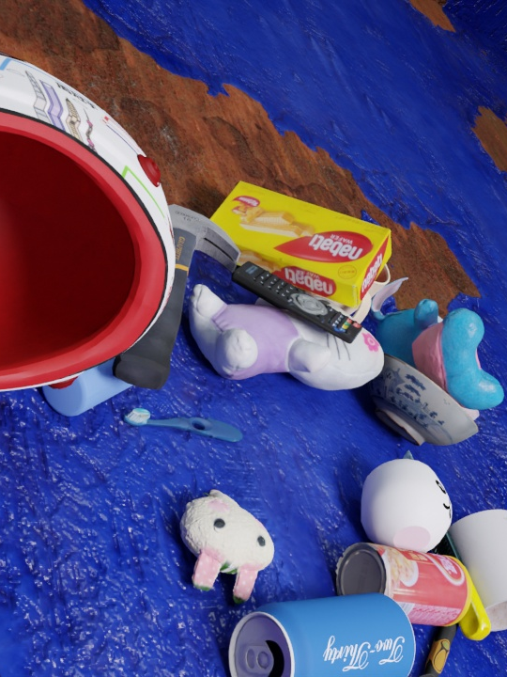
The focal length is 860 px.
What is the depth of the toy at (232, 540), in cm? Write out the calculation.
Edge pixels: (233, 499), (234, 602)
Actual span parallel to the image plane ~ 8.5 cm
Span in the image = sqrt((234 - 233)**2 + (602 - 499)**2) = 103 px
Depth = focal length * actual span / span in the image = 860 * 8.5 / 103 = 71.0 cm
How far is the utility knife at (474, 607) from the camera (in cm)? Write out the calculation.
Edge pixels: (409, 451), (477, 640)
Actual span parallel to the image plane ~ 21.2 cm
Span in the image = sqrt((477 - 409)**2 + (640 - 451)**2) = 201 px
Depth = focal length * actual span / span in the image = 860 * 21.2 / 201 = 90.7 cm
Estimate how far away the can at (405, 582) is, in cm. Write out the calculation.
Edge pixels: (335, 573), (468, 596)
Actual span parallel to the image plane ~ 12.6 cm
Span in the image = sqrt((468 - 335)**2 + (596 - 573)**2) = 135 px
Depth = focal length * actual span / span in the image = 860 * 12.6 / 135 = 80.3 cm
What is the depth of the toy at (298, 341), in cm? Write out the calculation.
Edge pixels: (188, 318), (381, 371)
Actual span parallel to the image plane ~ 21.1 cm
Span in the image = sqrt((381 - 188)**2 + (371 - 318)**2) = 200 px
Depth = focal length * actual span / span in the image = 860 * 21.1 / 200 = 90.7 cm
